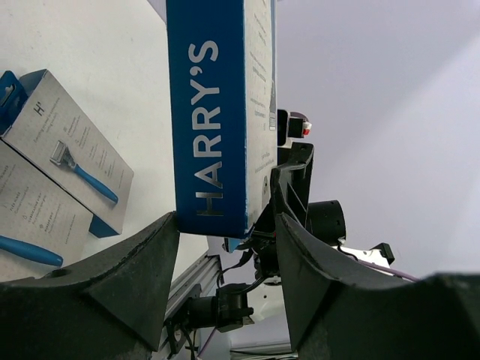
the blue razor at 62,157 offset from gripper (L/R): 18.8 cm left.
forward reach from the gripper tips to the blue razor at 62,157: 13.8 cm.
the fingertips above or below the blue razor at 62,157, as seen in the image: Below.
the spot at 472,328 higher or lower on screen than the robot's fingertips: Lower.
